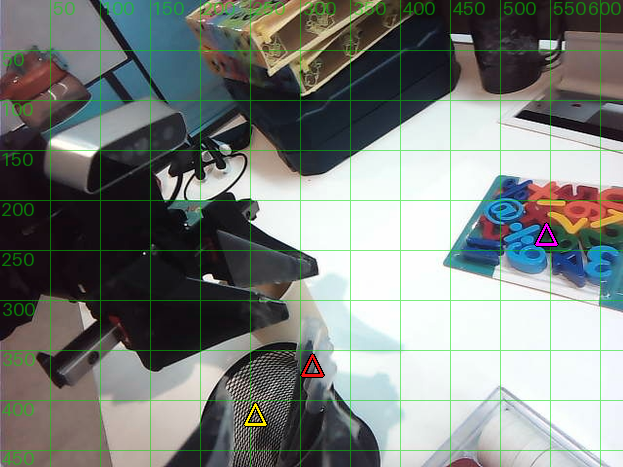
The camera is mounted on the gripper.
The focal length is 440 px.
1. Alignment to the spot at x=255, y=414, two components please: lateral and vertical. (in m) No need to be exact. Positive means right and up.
(-0.04, -0.19)
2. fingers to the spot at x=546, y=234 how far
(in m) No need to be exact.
0.35
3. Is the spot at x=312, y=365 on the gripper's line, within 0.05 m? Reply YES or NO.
NO
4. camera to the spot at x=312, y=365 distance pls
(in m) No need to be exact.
0.25
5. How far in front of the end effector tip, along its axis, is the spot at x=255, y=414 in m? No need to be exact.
0.13
